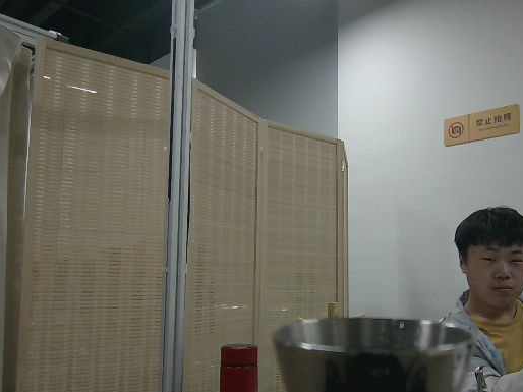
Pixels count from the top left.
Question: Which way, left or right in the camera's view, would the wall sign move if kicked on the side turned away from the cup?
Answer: left

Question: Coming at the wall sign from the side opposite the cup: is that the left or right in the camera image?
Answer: right

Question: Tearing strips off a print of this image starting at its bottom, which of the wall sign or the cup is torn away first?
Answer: the cup

